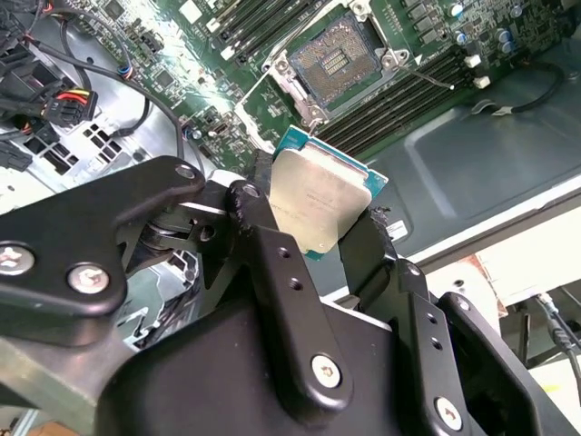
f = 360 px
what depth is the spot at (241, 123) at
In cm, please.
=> 32.0 cm
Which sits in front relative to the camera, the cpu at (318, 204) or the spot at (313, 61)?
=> The cpu at (318, 204)
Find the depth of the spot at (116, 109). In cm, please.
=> 32.8 cm
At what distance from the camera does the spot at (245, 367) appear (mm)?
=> 64 mm
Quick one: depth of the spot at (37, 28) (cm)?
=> 26.9 cm
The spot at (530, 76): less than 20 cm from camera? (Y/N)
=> N
